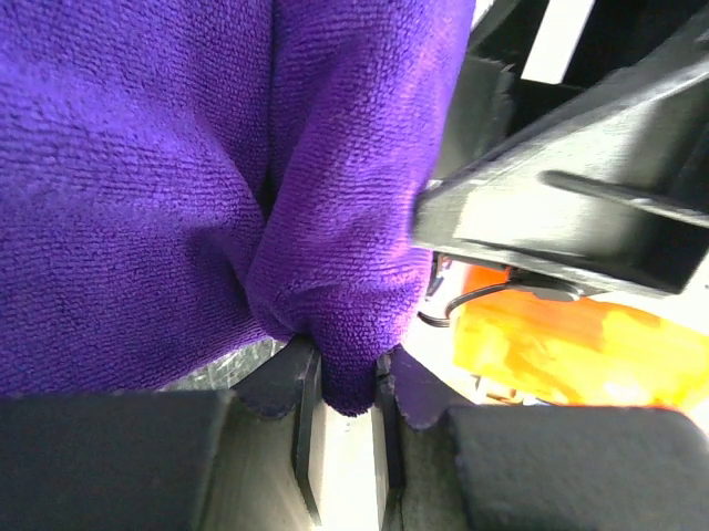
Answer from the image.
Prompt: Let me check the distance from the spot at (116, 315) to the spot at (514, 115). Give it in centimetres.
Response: 16.8

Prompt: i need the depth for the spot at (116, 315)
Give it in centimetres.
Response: 9.3

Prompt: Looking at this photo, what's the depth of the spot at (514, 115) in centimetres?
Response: 18.4

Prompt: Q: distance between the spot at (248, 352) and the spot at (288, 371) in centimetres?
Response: 7.5

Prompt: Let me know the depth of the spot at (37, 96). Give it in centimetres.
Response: 6.7

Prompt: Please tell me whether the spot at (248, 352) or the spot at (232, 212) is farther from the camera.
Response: spot at (248, 352)

